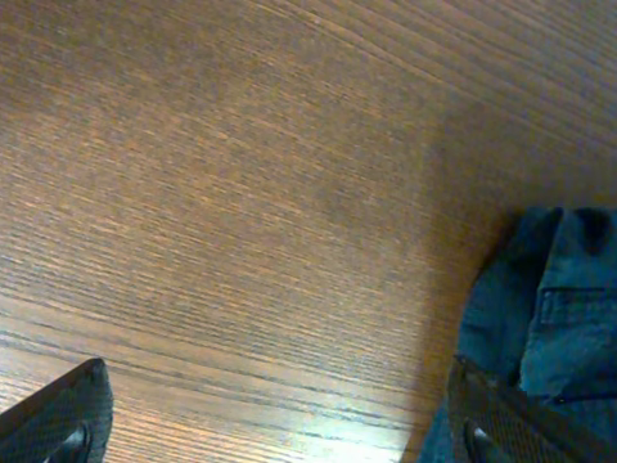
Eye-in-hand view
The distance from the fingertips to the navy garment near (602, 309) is 18.9 cm.
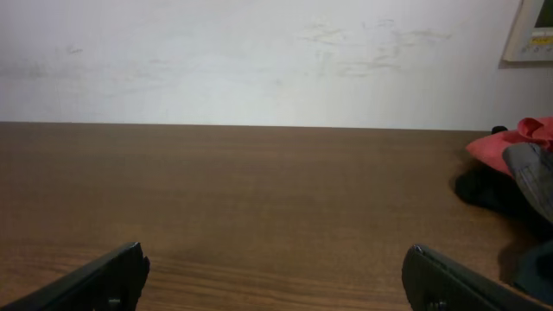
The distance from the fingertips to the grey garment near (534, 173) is 39.6 cm.
